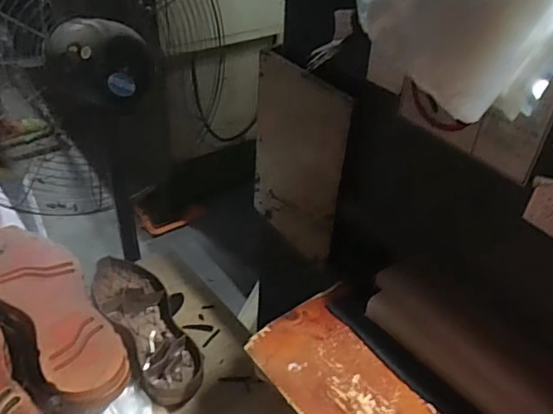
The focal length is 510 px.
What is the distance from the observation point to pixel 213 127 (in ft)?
6.31

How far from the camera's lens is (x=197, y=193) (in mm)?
2136

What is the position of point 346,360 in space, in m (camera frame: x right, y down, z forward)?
(0.078, 0.170, 0.567)

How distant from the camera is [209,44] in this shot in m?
1.55

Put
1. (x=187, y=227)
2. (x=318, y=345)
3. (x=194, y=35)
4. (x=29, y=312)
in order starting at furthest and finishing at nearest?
(x=187, y=227) → (x=194, y=35) → (x=29, y=312) → (x=318, y=345)

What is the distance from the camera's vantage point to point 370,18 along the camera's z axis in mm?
454

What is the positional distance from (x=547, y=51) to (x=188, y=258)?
5.532ft

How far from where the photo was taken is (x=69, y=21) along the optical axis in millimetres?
938

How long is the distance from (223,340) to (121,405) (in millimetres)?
185

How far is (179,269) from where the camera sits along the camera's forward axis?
3.039 ft

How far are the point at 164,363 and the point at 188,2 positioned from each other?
1.11m

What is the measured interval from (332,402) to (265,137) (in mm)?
371

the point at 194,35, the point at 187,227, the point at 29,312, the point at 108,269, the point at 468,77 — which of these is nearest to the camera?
the point at 468,77

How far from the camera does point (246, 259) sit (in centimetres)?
218.6

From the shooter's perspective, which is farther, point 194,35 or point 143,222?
point 143,222

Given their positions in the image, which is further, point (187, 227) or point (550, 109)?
point (187, 227)

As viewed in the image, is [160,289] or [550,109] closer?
[550,109]

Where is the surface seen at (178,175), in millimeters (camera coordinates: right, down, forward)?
(-400, -127, 2088)

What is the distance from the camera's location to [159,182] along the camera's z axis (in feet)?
6.92

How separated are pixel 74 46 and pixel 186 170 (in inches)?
48.17

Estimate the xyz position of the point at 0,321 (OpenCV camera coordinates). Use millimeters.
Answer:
(-377, 157, 699)

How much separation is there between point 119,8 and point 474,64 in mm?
859

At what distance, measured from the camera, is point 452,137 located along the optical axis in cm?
50.0
